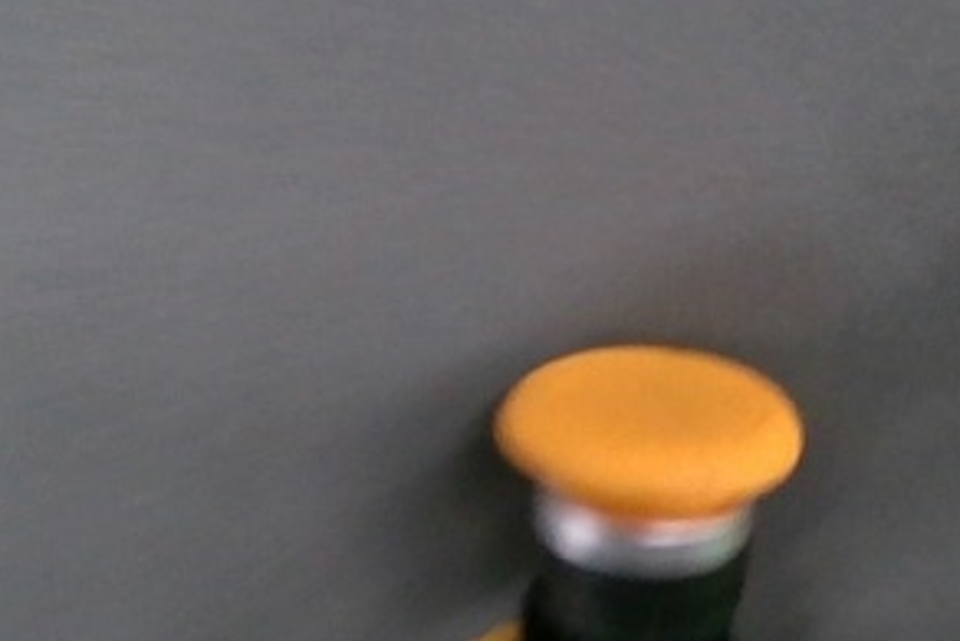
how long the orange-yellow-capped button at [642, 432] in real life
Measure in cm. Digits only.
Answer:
4.1
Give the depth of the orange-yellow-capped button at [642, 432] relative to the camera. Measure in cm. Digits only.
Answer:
16.7
